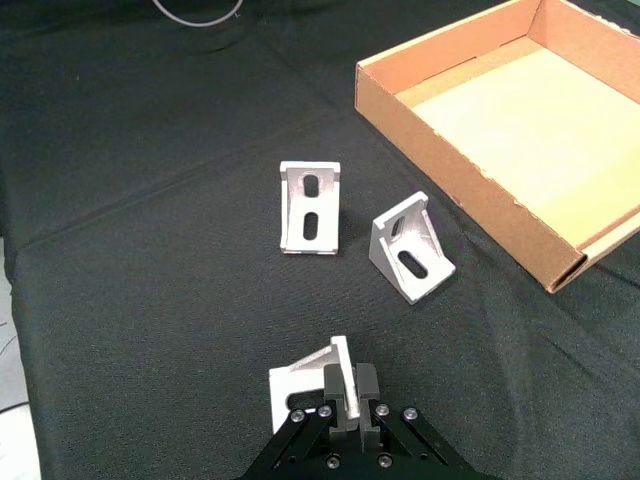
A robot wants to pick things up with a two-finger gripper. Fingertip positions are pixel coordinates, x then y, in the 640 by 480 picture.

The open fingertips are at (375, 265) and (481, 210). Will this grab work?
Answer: No

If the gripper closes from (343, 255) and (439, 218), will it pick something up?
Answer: Yes

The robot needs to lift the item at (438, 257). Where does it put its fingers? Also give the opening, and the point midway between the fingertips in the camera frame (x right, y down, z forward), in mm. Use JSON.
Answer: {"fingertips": [[342, 275], [459, 225]], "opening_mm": 81, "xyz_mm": [50, 5, 236]}

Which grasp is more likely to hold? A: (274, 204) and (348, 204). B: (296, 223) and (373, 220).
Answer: A

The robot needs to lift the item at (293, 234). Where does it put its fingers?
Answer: [[266, 208], [355, 209]]

